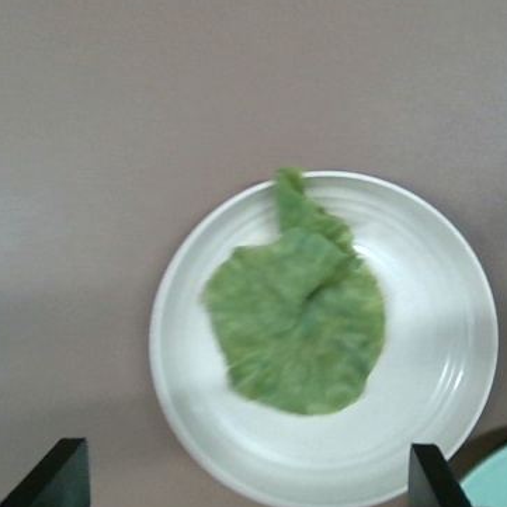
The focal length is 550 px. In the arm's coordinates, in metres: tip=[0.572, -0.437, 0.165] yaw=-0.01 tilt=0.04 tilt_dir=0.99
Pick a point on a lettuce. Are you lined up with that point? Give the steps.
Lettuce: at (299, 330)
Going straight down, the gripper lands at: (261, 354)
Offset right in the image ≈ 0.023 m
Offset up in the image ≈ 0.014 m
Image right, in the arm's axes = (cos(yaw), sin(yaw)) = (cos(-0.01), sin(-0.01)) = (1.000, -0.010)
Image up, in the arm's axes = (-sin(yaw), cos(yaw)) = (0.010, 1.000)
Move = offset right * image right + offset up * image up = 0.023 * (1.000, -0.010) + 0.014 * (0.010, 1.000) = (0.023, 0.014) m
Target = tip + move = (0.572, -0.437) + (0.023, 0.014) = (0.595, -0.423) m
Distance to move = sqrt(0.023^2 + 0.014^2) = 0.027 m
Lined up (within 0.02 m)? 0.027 >= 0.02, so no
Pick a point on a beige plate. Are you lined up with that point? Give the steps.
Beige plate: at (448, 384)
Going straight down, the gripper lands at: (261, 354)
Offset right in the image ≈ 0.111 m
Offset up in the image ≈ -0.020 m
Image right, in the arm's axes = (cos(yaw), sin(yaw)) = (cos(-0.01), sin(-0.01)) = (1.000, -0.010)
Image up, in the arm's axes = (-sin(yaw), cos(yaw)) = (0.010, 1.000)
Move = offset right * image right + offset up * image up = 0.111 * (1.000, -0.010) + (-0.020) * (0.010, 1.000) = (0.111, -0.021) m
Target = tip + move = (0.572, -0.437) + (0.111, -0.021) = (0.683, -0.458) m
Distance to move = sqrt(0.111^2 + (-0.021)^2) = 0.113 m
Lined up (within 0.02 m)? 0.113 >= 0.02, so no
